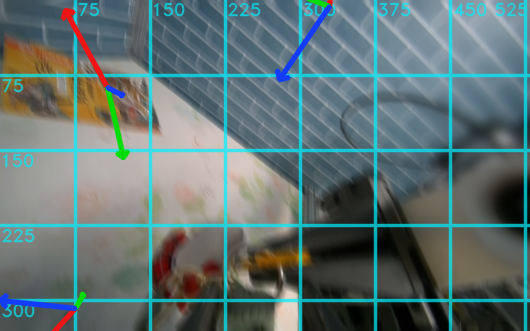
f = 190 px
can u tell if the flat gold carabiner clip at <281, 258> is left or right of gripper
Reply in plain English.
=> Horizontally, the flat gold carabiner clip at <281, 258> is offset from the gripper to the right.
